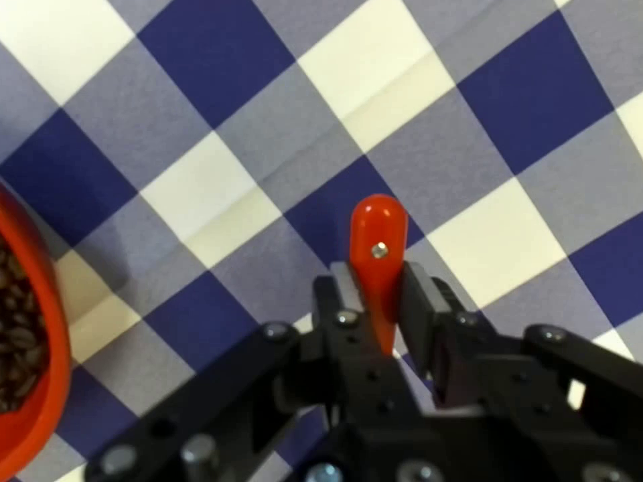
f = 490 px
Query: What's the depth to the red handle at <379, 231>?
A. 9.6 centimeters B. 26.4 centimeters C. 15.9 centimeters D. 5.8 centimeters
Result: C.
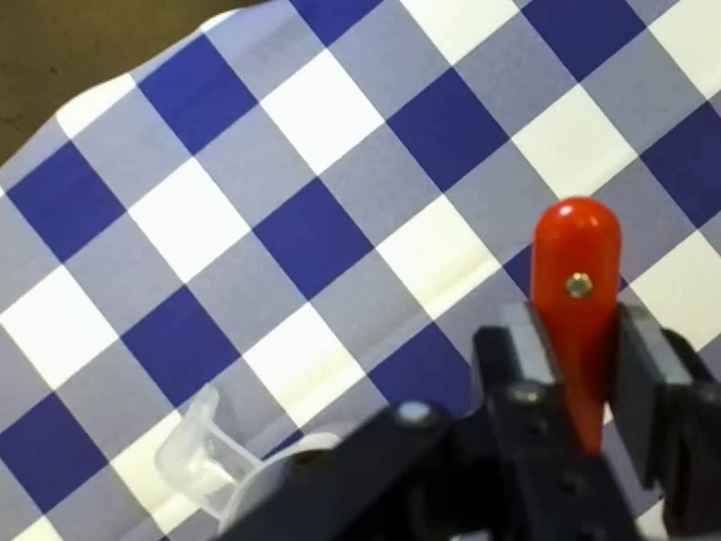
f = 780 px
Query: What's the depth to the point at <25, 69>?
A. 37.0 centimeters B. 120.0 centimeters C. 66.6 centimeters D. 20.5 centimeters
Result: B.
